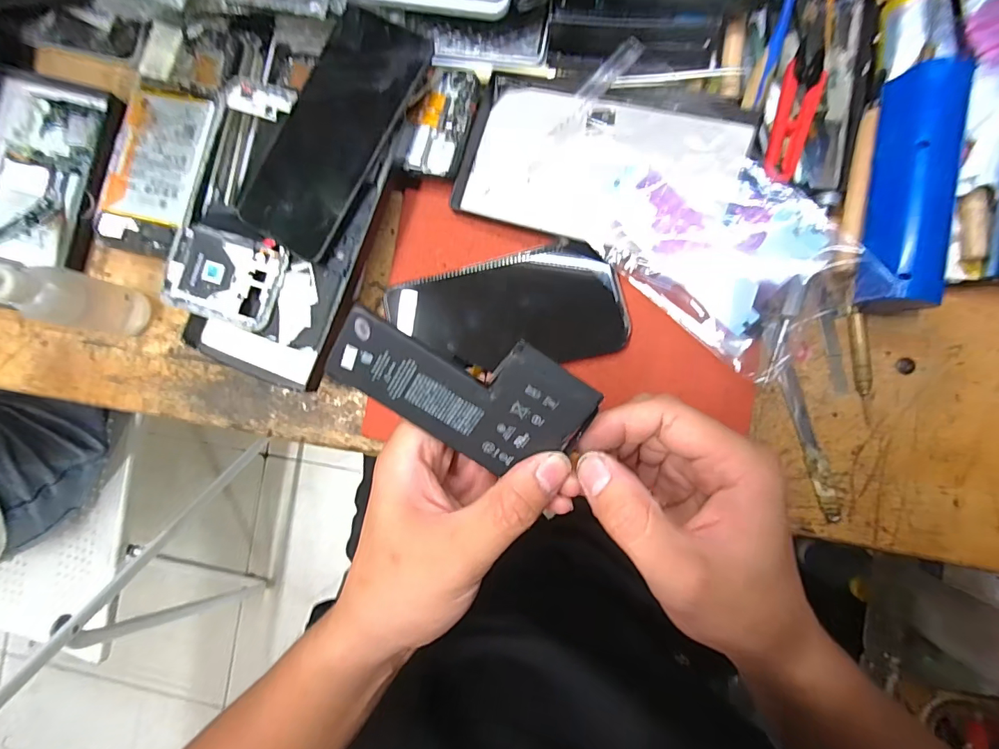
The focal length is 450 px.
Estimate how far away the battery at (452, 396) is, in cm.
19.7
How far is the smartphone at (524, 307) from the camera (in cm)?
29.9
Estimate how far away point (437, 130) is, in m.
0.294
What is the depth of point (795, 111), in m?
0.277
